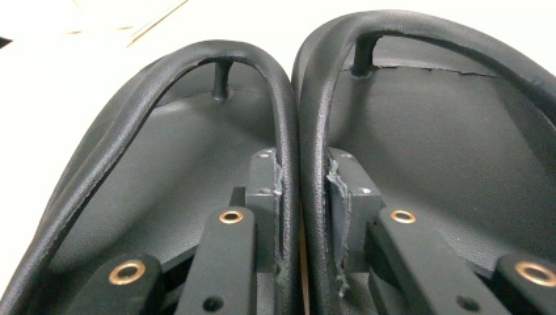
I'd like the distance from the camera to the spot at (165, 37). Roughly 29.7 centimetres
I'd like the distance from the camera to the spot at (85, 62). Roughly 30.4 centimetres
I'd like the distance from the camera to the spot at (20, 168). Roughly 23.4 centimetres
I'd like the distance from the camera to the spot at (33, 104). Roughly 27.9 centimetres
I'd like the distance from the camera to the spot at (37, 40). Roughly 34.6 centimetres
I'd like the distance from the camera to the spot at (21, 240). Roughly 19.6 centimetres
